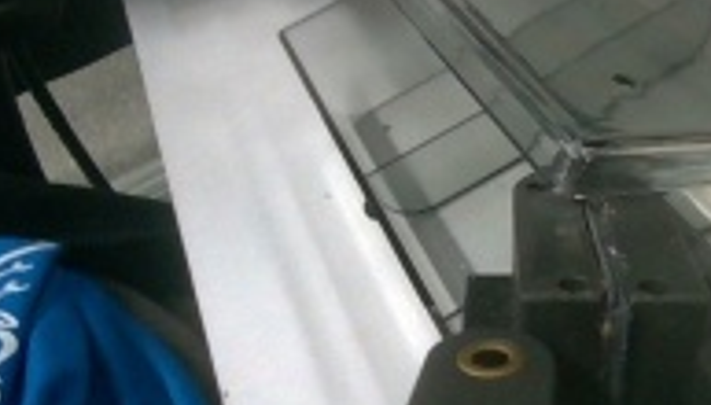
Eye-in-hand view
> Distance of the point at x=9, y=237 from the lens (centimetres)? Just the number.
33.6
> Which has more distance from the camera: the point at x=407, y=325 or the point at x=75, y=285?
point at x=75, y=285
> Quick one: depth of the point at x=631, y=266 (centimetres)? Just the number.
7.8
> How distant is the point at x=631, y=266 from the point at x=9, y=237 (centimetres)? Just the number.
30.3
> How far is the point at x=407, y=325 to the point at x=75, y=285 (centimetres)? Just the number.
13.5
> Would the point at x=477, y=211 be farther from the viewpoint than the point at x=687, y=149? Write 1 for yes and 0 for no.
1
